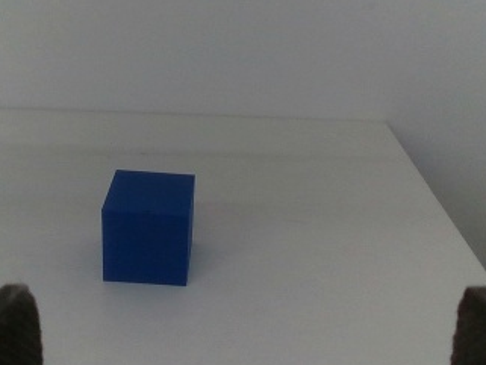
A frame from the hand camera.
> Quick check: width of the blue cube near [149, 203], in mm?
Just about 52 mm.
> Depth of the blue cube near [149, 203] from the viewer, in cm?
The blue cube near [149, 203] sits about 40.3 cm away.
